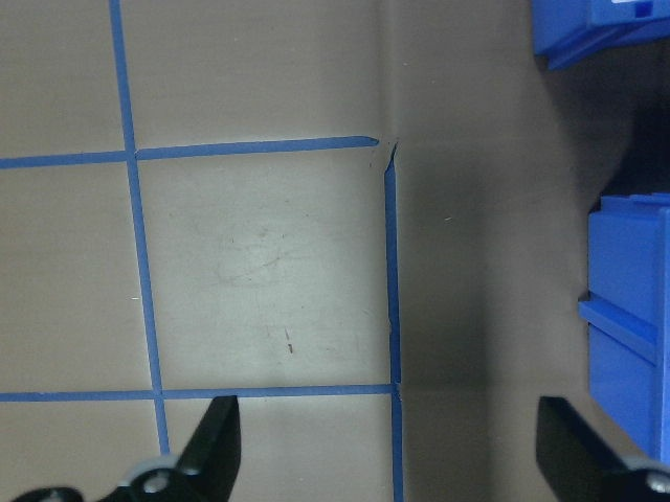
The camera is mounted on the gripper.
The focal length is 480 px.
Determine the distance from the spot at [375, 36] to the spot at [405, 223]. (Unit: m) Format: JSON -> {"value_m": 0.186}
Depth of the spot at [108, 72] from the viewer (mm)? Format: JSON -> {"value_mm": 493}
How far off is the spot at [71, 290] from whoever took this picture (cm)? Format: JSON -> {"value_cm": 52.7}
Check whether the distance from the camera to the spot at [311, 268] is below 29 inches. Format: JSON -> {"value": true}
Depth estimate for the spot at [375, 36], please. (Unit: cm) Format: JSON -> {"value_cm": 47.2}
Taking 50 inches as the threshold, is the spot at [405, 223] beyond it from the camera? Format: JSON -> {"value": false}
